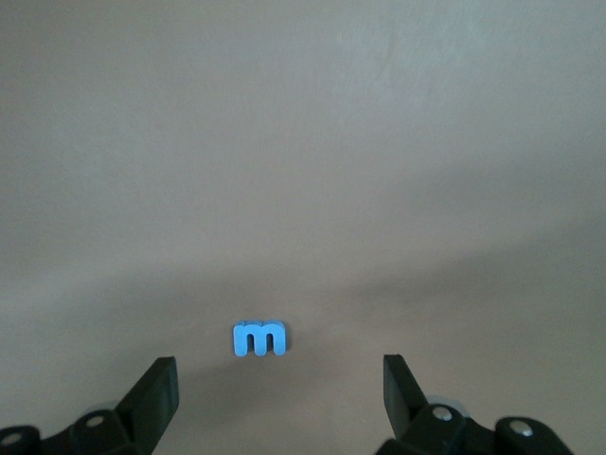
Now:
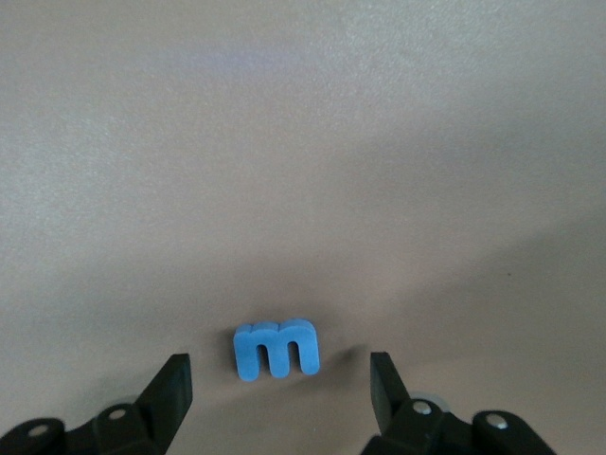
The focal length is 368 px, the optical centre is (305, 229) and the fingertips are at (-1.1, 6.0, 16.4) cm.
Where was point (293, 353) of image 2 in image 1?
[269, 341]
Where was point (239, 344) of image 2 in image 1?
[236, 331]
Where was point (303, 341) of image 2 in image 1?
[277, 334]
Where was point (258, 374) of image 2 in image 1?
[247, 352]
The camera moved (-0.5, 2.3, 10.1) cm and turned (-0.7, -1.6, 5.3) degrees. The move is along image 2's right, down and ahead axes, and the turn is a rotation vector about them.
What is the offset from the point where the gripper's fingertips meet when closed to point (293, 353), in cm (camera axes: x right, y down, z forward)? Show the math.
Same point in image 1: (269, 341)
Lens distortion: small
With the camera's turn undone = (269, 341) rotated by (0.7, 1.6, -5.3) degrees = (290, 338)
Parallax in y = 338 - 353 = -15 px
Pixels from centre = 338 - 229 = 109 px
Depth = (focal length · move down - pixels from centre · move ahead) / parallax = (368 · 2.3 - 109 · 10.1) / (-15) = (846.4 - 1100.9) / (-15) = -254.5 / (-15) = 17.0 cm
Right of the camera = (x - centre x) · depth / focal length = (293 - 305) · 17.0 / 368 = -0.6 cm
Down from the camera = (y - centre y) · depth / focal length = (353 - 229) · 17.0 / 368 = 5.7 cm
From the fingertips = (right, down, depth) - fingertips = (-0.6, 5.7, 17.0) - (-1.1, 6.0, 16.4) = (0.5, -0.3, 0.6) cm
Would the fingertips close on that exact spot? maybe
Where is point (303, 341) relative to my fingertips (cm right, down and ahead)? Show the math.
Same point in image 1: (277, 334)
Lens distortion: small, but the parallax is too slight for a reliable depth
Depth ≈ 16.0 cm
Right of the camera = (x - centre x) · depth / focal length = (303 - 305) · 16.0 / 368 = -0.1 cm
Down from the camera = (y - centre y) · depth / focal length = (341 - 229) · 16.0 / 368 = 4.9 cm
From the fingertips = (right, down, depth) - fingertips = (-0.1, 4.9, 16.0) - (-1.1, 6.0, 16.4) = (1.0, -1.1, -0.4) cm
Would the fingertips close on that exact spot? maybe
